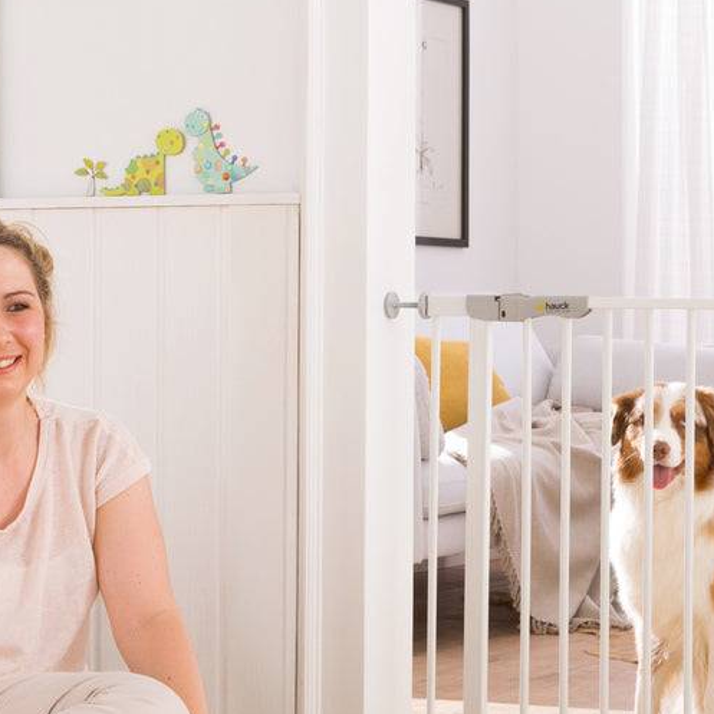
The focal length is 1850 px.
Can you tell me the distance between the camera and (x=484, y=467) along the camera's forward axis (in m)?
2.95

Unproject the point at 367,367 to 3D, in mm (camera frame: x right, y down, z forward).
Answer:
(16, 16, 2917)

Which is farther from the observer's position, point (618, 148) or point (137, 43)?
point (618, 148)

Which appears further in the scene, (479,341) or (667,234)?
(667,234)

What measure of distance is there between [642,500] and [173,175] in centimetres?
101

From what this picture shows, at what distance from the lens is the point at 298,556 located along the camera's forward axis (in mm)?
2929

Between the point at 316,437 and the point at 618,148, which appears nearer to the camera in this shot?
the point at 316,437

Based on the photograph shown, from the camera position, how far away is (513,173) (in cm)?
719

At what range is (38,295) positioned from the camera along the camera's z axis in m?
2.48

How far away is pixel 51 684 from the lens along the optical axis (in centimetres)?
234

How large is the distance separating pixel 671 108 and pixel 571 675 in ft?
10.5

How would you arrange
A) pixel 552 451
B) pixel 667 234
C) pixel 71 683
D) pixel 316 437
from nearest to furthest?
pixel 71 683 < pixel 316 437 < pixel 552 451 < pixel 667 234

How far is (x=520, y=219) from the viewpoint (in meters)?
7.19

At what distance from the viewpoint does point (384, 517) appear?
295cm

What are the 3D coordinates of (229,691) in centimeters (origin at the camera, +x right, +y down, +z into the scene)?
(-21, 54, 297)

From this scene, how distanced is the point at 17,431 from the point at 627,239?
4.81 meters

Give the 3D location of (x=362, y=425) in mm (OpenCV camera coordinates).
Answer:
(9, 109, 2909)

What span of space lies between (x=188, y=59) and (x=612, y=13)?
423 cm

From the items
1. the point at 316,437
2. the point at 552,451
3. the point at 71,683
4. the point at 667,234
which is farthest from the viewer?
the point at 667,234

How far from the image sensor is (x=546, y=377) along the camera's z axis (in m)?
6.08

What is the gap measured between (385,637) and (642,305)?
669 millimetres

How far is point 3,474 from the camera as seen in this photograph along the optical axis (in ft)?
8.13

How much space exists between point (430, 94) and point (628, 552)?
3.63 m
